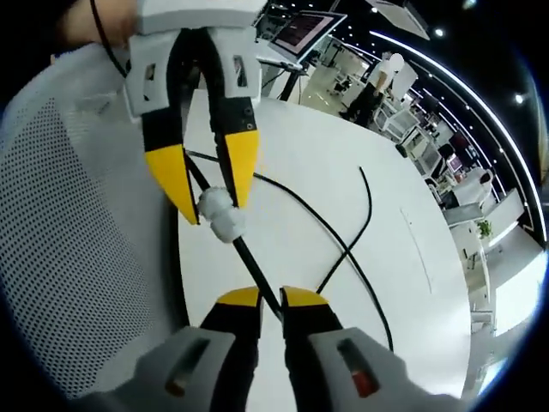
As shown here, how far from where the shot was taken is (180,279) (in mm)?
198

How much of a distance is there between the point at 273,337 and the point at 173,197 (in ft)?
0.651

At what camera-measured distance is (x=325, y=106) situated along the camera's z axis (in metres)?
2.897

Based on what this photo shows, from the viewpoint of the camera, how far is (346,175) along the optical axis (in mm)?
427

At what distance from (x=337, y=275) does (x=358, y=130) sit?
2.180ft

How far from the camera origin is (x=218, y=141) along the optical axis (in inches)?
3.99

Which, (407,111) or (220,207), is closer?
(220,207)

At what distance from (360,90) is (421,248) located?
3906 millimetres

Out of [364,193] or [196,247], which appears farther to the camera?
[364,193]

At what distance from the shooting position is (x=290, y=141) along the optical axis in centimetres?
41.7

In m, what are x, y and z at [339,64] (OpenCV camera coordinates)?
(1.859, -4.154, 3.764)

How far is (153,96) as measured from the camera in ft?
0.218

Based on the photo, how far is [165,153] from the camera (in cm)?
7.6

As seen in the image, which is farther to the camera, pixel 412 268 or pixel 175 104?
pixel 412 268

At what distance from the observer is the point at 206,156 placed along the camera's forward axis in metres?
0.298

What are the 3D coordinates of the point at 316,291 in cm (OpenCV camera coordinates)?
(6.1, 11.9, 23.7)

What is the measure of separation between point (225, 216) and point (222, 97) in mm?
68

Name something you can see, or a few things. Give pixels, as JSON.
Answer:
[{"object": "white cable gland", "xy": [220, 210]}]
